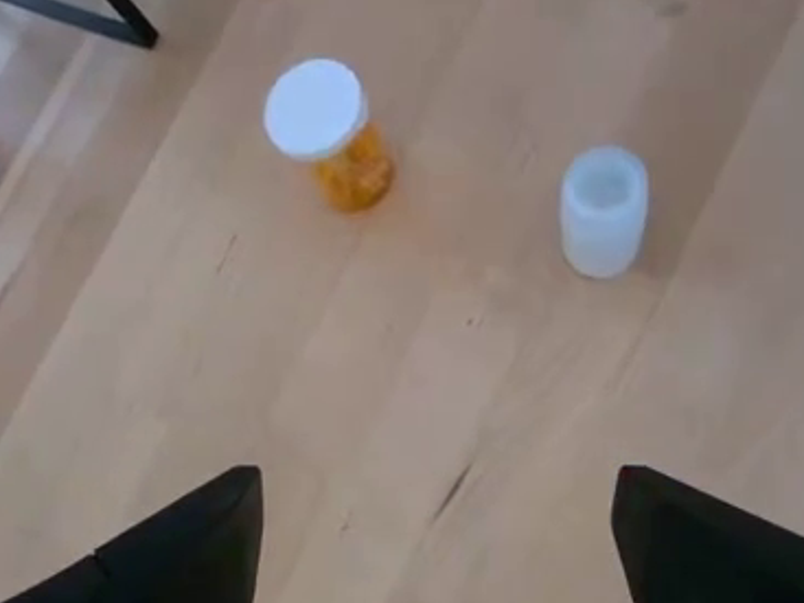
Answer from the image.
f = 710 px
In an unmirrored copy of the camera image, which side of the white cap located at [327, 141] would the opaque white bottle located at [603, 211] appear on: left or right? Return JSON. -> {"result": "right"}
Imagine a barrier running down the left edge of the frame. Which would be nearer to it sideways, the white cap located at [327, 141] or the opaque white bottle located at [603, 211]? Return JSON. -> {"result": "the white cap"}
